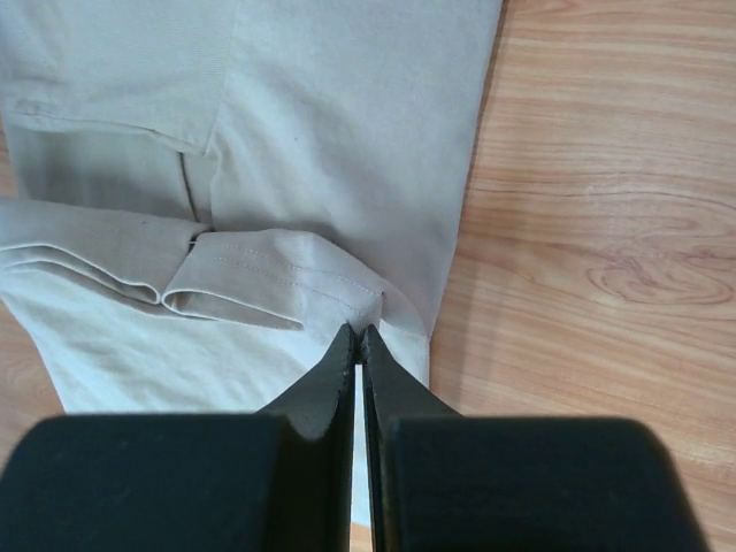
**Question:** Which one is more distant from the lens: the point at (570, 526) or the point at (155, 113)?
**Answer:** The point at (155, 113) lies farther out.

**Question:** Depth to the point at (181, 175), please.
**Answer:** 19.8 cm from the camera.

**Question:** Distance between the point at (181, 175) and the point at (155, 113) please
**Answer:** The distance is about 2.7 cm.

